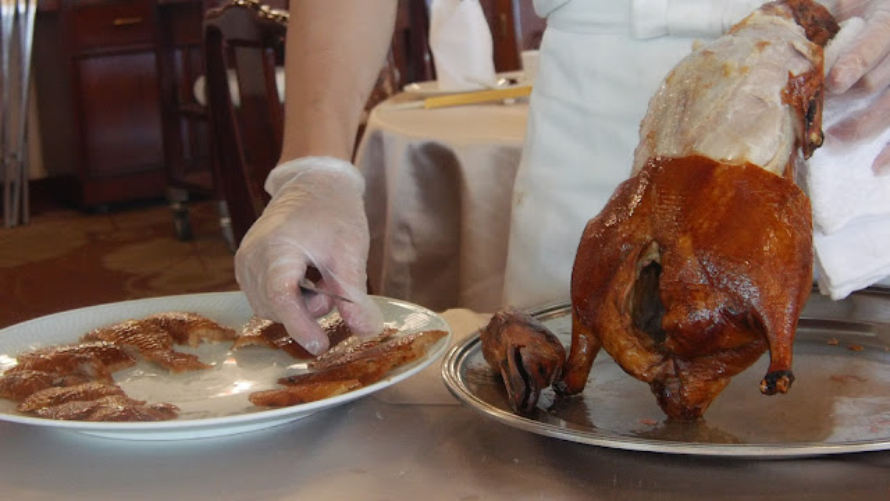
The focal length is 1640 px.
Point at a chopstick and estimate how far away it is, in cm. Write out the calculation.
Position in the image: (465, 98)
Edges: (387, 109), (530, 89)
Apparent span = sqrt((530 - 387)^2 + (109 - 89)^2) = 144 px
Actual span: about 21.9 cm
Depth = focal length * actual span / apparent span = 1640 * 21.9 / 144 = 249.4 cm
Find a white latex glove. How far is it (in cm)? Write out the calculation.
Position in the image: (305, 242)
Edges: (309, 351), (312, 157)
Apparent span = sqrt((312 - 309)^2 + (351 - 157)^2) = 194 px
Actual span: about 16.8 cm
Depth = focal length * actual span / apparent span = 1640 * 16.8 / 194 = 142.0 cm
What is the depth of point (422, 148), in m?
2.202
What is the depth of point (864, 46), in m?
1.308
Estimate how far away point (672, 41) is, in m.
1.594
